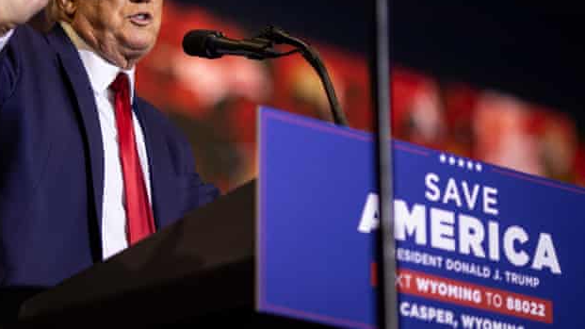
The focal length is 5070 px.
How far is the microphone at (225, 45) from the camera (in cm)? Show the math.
Edges: (182, 43), (274, 45)
True size across the view: about 12.2 cm
Apparent size = sqrt((274 - 182)^2 + (45 - 43)^2) = 92 px
Distance from the camera = focal length * true size / apparent size = 5070 * 12.2 / 92 = 672.3 cm
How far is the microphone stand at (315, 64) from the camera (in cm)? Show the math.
Edges: (260, 32), (347, 124)
True size across the view: about 16.6 cm
Apparent size = sqrt((347 - 260)^2 + (124 - 32)^2) = 127 px
Distance from the camera = focal length * true size / apparent size = 5070 * 16.6 / 127 = 662.7 cm
